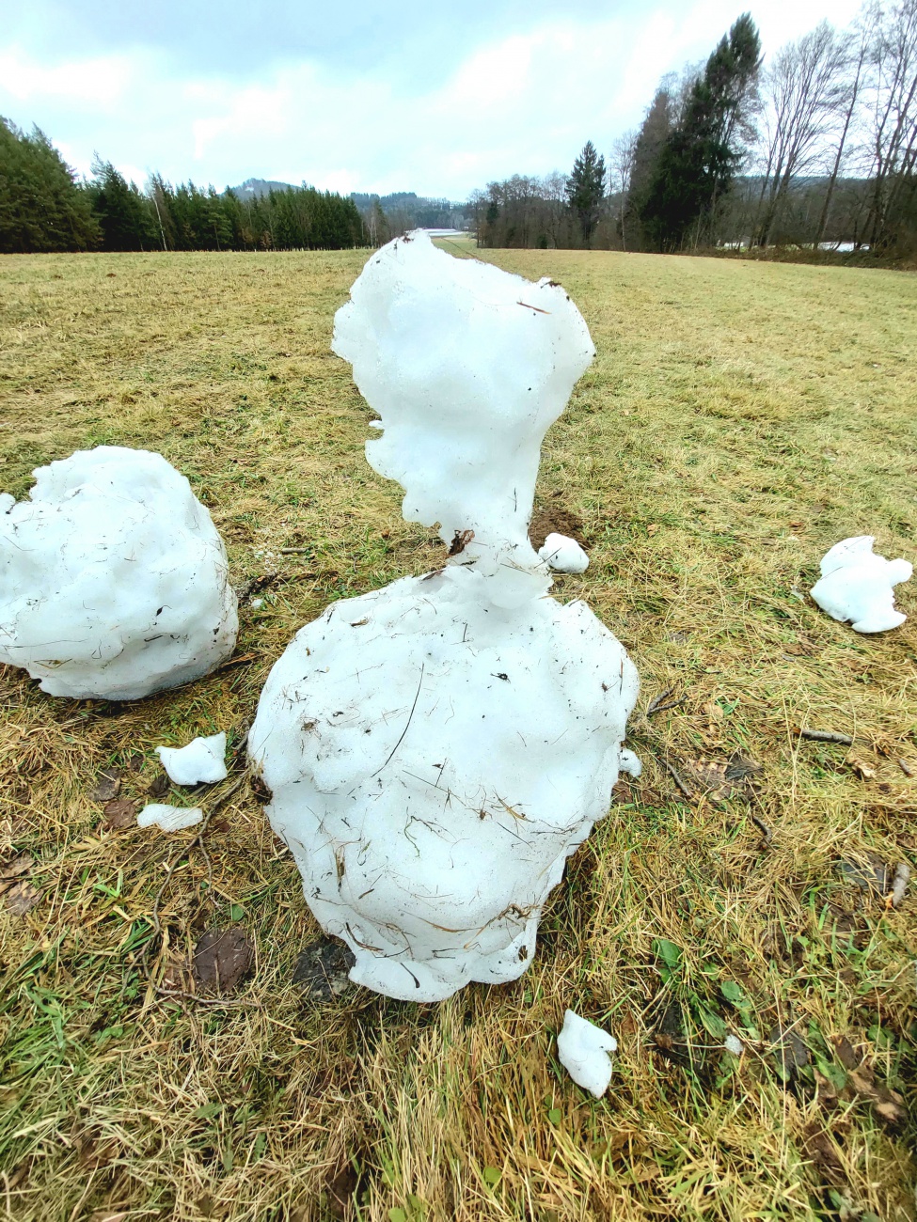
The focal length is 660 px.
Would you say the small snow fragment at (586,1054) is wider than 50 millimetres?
Yes.
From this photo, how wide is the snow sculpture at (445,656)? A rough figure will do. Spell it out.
Four hundred twenty-eight millimetres.
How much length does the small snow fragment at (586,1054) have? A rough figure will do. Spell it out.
One hundred twenty-six millimetres.
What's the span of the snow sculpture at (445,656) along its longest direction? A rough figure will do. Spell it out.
Nine hundred thirty-three millimetres.
